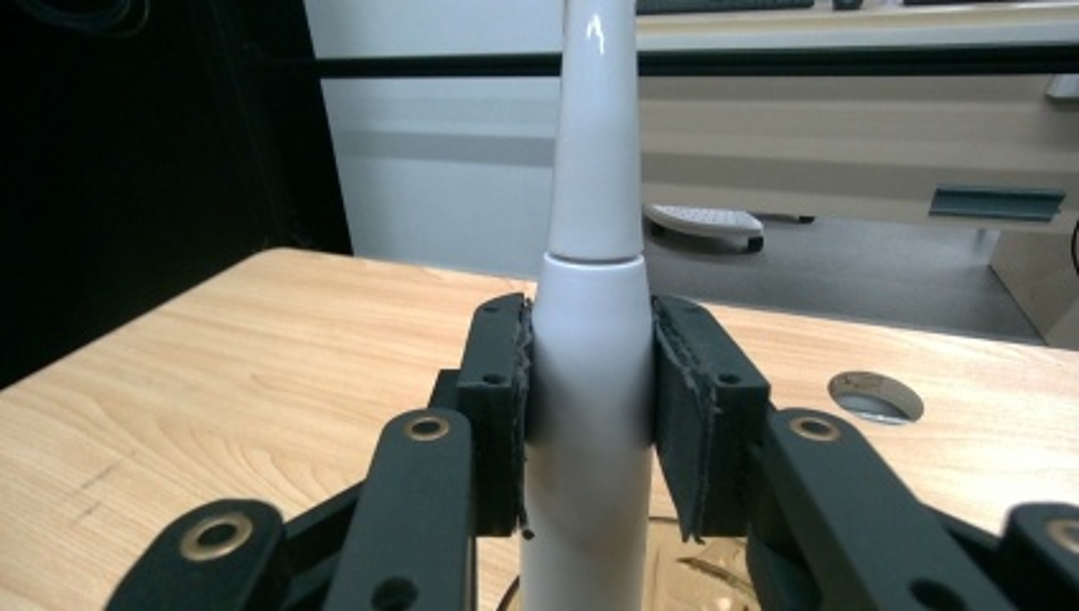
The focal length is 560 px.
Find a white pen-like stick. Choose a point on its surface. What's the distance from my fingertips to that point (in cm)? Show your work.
Where the fingertips would meet: pixel (582, 337), depth ≈ 11.2 cm
White pen-like stick: pixel (589, 406), depth ≈ 9.1 cm
Forward = object depth − fingertip depth = 9.1 − 11.2 = -2.1 cm
Right of the fingertips ≈ -0.1 cm
Down from the fingertips ≈ 1.0 cm
Distance = √(forward² + right² + down²) = √((-2.1)² + (-0.1)² + 1.0²) = 2.3 cm
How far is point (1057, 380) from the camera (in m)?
0.334
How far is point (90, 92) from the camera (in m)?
1.085
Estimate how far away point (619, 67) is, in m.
0.086
